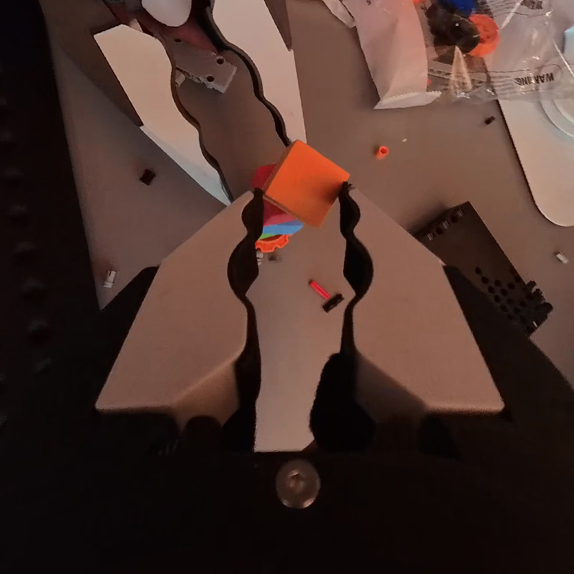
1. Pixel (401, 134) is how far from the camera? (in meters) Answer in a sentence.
Pixel (401, 134) sits 0.283m from the camera.
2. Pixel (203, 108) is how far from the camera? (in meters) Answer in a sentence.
Pixel (203, 108) sits 0.251m from the camera.
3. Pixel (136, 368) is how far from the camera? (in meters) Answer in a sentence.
Pixel (136, 368) sits 0.073m from the camera.
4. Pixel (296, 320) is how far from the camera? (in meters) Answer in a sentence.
Pixel (296, 320) sits 0.260m from the camera.
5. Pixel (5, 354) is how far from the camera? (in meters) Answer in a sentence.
Pixel (5, 354) sits 0.207m from the camera.
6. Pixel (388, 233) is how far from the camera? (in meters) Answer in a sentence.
Pixel (388, 233) sits 0.103m from the camera.
